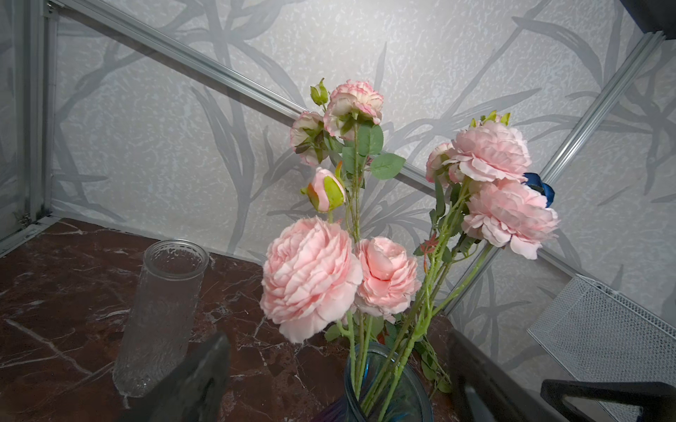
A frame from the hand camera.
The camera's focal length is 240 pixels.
<question>How far past the fingertips, in the pointing direction, is the pink flower at (388, 287)? Tell me briefly.</question>
<answer>3.7 in from the fingertips.</answer>
<question>Along the approach axis only, how far from the fingertips to the vase at (409, 408)? Tell me briefly.</question>
<answer>Approximately 3.1 in.</answer>
<question>On which side, left or right, of the fingers is the pink flower at (388, 287)? Tell me briefly.</question>
<answer>Should be right.</answer>
<question>Alignment to the vase at (409, 408), two components please: lateral and vertical. Tell me briefly.</question>
<answer>Move the gripper 3.2 in right and 8.2 in down.</answer>
<question>how much left or right till im lined up with the frilly pink bloom at (313, 276)
Tell me briefly.</question>
<answer>0.5 in left, roughly.</answer>
